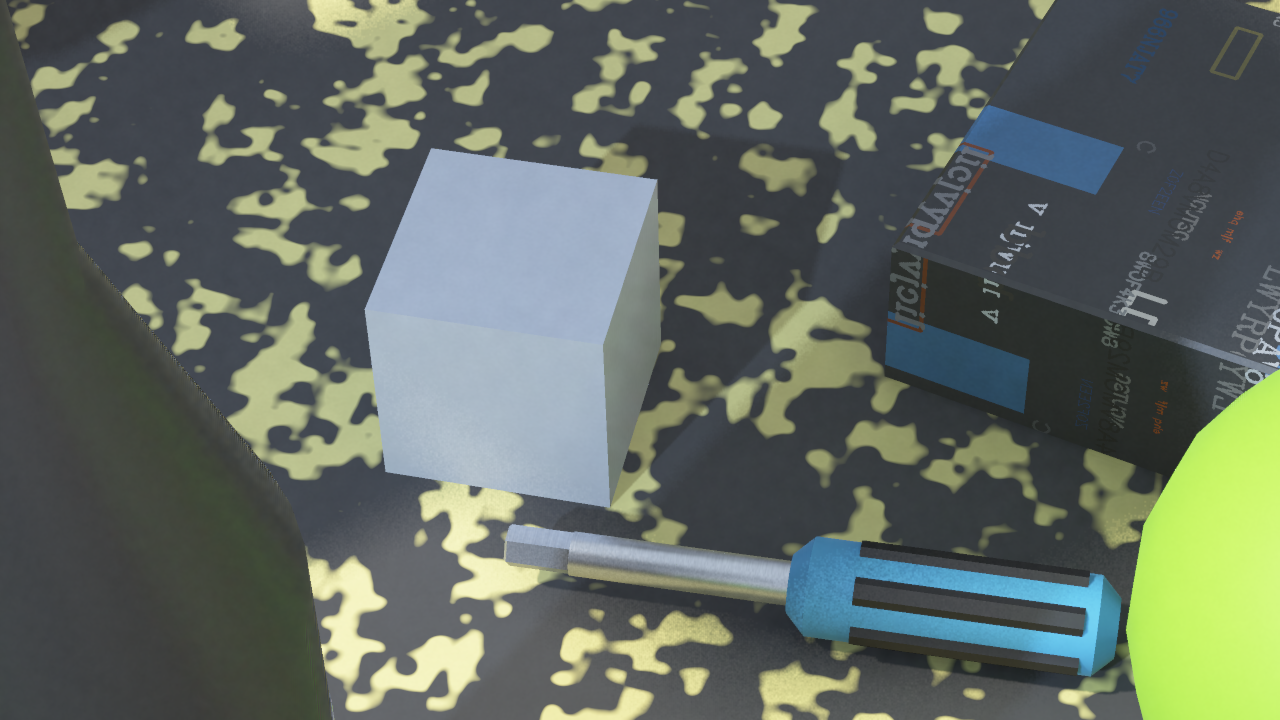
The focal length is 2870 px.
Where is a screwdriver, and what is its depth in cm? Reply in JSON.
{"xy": [871, 594], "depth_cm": 41.9}
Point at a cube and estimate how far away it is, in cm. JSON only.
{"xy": [517, 326], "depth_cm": 42.7}
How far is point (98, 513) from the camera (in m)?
0.23
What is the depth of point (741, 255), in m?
0.49
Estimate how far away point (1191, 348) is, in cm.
43.0
